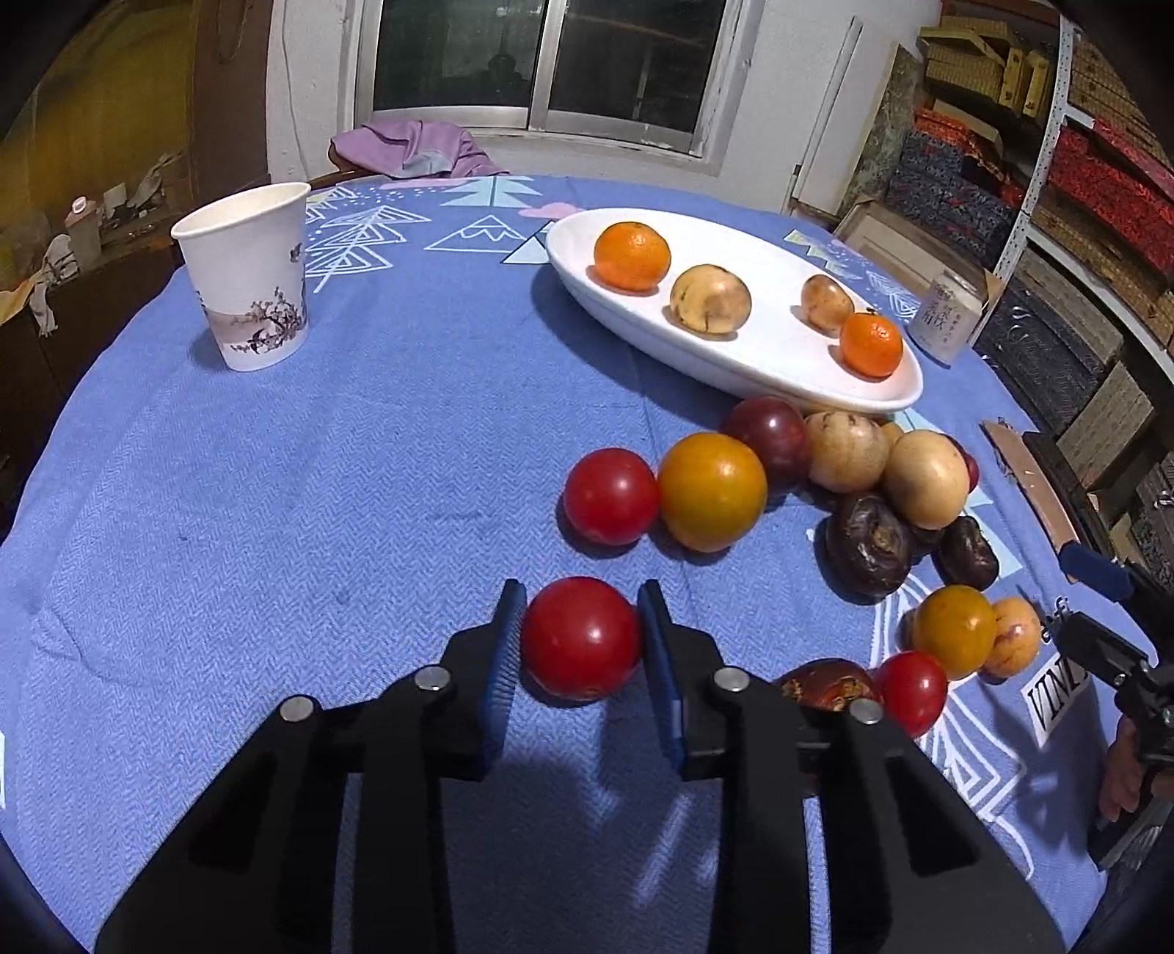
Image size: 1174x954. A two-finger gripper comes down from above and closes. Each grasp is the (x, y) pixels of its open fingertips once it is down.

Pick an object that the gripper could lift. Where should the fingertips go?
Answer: [[651, 453], [668, 576]]

